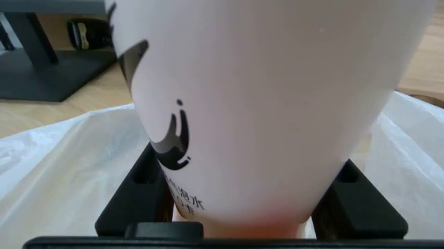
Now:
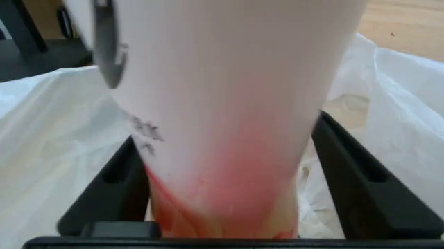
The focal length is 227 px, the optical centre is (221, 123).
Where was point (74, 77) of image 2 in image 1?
[102, 118]
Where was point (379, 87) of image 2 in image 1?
[381, 130]
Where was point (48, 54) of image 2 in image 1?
[58, 66]
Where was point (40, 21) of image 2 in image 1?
[51, 32]
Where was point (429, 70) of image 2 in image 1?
[427, 116]
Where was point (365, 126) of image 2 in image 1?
[367, 167]
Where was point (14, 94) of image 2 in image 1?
[50, 136]
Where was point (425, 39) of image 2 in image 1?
[424, 65]
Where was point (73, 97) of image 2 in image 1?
[99, 135]
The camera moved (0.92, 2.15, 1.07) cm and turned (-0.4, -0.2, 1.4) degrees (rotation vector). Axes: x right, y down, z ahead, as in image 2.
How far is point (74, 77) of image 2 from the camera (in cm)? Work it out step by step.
Same point in image 1: (102, 118)
Lens distortion: small
Without the rotation = (102, 118) rotated by (0.4, 0.2, -1.4) degrees = (103, 119)
Disparity in y = 119 - 77 = 42 px
Pixels from centre = 119 - 123 = -4 px
Depth = (focal length * move down - pixels from centre * move ahead) / disparity = (227 * 2.15 - (-4) * 1.07) / 42 = (488.05 - (-4.28)) / 42 = 492.33 / 42 = 11.7 cm
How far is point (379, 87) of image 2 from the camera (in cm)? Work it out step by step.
Same point in image 1: (381, 130)
Lens distortion: small
Without the rotation = (381, 130) rotated by (0.4, 0.2, -1.4) degrees = (382, 124)
Disparity in y = 124 - 87 = 37 px
Pixels from centre = 124 - 123 = 1 px
Depth = (focal length * move down - pixels from centre * move ahead) / disparity = (227 * 2.15 - 1 * 1.07) / 37 = (488.05 - 1.07) / 37 = 486.98 / 37 = 13.2 cm
